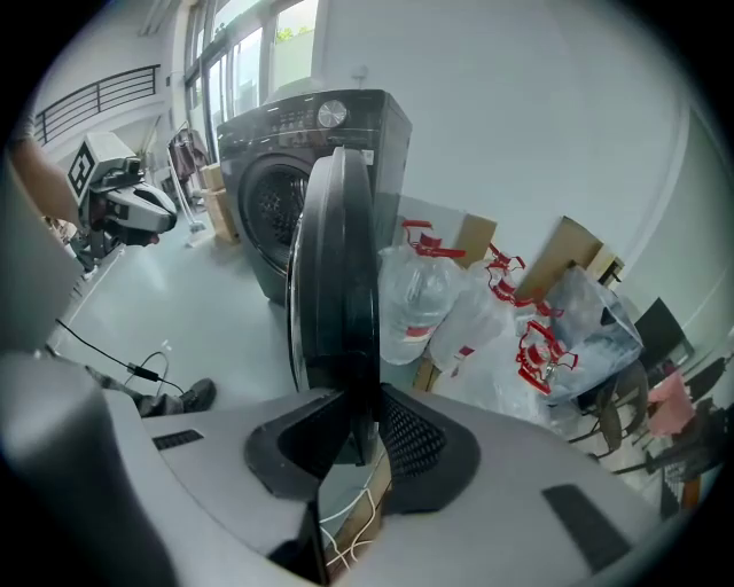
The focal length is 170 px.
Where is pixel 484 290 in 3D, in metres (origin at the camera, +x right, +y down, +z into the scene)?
(0.427, -0.022, 0.554)

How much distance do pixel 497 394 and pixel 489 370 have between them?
2.99 inches

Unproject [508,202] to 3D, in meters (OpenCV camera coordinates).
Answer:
(0.832, -0.552, 0.768)

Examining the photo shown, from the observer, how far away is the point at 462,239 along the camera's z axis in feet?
3.185

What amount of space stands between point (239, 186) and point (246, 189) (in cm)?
3.2

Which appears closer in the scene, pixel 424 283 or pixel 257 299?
pixel 424 283

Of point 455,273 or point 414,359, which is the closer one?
point 455,273

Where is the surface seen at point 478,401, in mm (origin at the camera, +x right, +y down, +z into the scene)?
(342, 319, 423)

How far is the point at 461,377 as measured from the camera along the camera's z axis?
0.528 metres

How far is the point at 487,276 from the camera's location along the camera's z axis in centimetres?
56.3

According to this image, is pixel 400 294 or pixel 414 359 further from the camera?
pixel 414 359

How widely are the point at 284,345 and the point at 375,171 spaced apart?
0.806m

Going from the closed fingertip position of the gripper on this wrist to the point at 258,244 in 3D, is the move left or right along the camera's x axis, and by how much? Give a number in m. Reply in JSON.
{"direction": "left", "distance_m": 0.459}

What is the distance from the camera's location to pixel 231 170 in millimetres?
432

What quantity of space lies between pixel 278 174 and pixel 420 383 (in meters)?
0.990

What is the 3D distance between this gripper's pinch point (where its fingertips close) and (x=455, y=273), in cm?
48.0

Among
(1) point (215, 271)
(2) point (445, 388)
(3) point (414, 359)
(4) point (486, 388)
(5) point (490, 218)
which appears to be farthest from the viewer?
(1) point (215, 271)

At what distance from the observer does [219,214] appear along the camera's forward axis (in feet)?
3.733

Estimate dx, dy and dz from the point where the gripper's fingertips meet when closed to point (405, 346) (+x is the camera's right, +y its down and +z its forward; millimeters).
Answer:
(156, 138, 529)

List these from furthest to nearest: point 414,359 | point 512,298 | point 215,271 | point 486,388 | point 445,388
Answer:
1. point 215,271
2. point 414,359
3. point 445,388
4. point 512,298
5. point 486,388

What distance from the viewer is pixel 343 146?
31.8cm

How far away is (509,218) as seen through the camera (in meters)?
0.816

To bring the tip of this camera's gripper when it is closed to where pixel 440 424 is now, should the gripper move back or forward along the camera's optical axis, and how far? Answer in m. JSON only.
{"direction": "back", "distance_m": 0.048}

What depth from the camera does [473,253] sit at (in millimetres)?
1001

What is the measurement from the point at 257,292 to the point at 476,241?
1.415 metres

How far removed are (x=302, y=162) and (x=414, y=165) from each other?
2.743 ft

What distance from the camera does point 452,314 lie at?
638 mm
